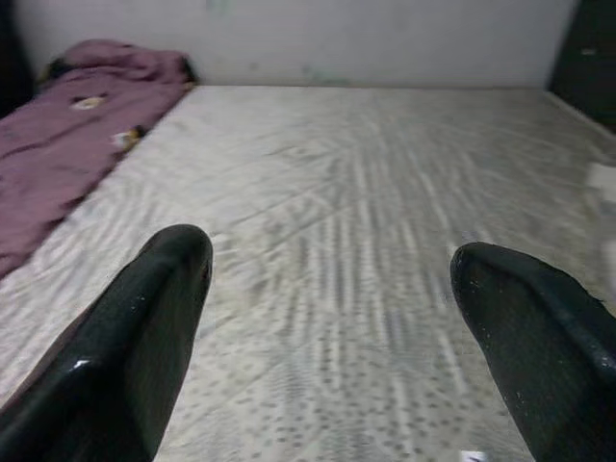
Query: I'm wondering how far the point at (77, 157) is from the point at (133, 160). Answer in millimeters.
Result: 119
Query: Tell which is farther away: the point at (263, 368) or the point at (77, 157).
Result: point at (77, 157)
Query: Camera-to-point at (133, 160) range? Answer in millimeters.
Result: 930
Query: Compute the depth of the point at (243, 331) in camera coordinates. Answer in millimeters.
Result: 533
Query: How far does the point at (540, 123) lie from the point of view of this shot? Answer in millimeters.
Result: 1110
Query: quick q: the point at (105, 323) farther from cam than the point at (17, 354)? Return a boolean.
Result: False
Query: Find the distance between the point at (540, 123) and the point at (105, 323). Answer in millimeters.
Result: 1297
